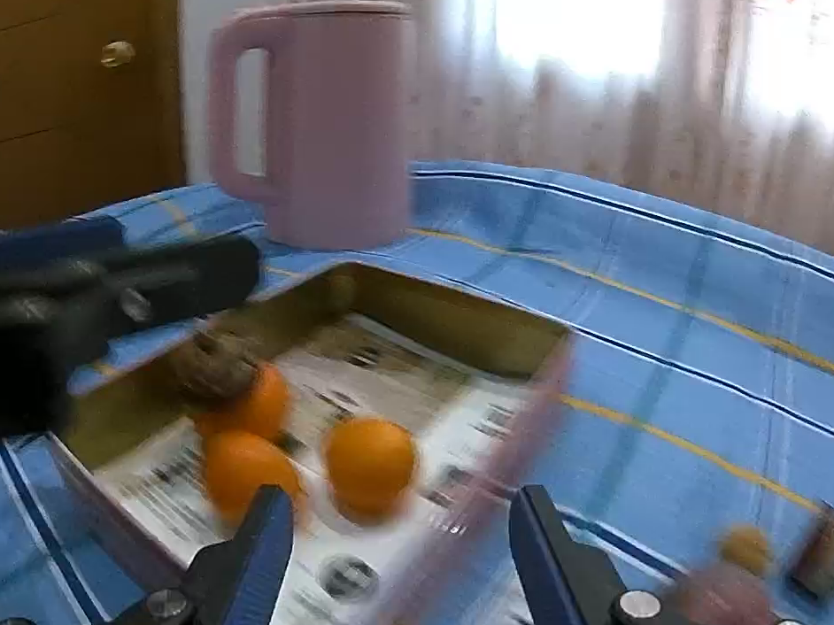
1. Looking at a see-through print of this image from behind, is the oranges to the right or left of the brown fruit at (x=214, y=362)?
Left.
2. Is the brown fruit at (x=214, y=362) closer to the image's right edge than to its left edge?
No.
